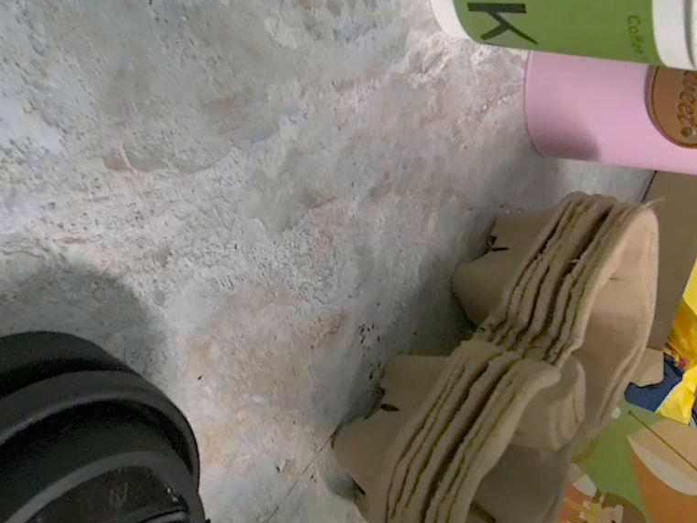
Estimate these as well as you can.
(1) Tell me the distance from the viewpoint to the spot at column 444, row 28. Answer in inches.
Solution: Somewhere near 11.6 inches.
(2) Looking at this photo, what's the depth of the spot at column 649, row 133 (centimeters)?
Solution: Close to 34.5 centimeters.
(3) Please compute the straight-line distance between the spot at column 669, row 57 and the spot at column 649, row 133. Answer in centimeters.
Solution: It's about 11.3 centimeters.
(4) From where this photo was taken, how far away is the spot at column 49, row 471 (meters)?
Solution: Roughly 0.134 meters.
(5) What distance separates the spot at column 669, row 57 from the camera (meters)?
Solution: 0.240 meters, roughly.
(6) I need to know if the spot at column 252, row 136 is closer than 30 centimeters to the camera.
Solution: yes
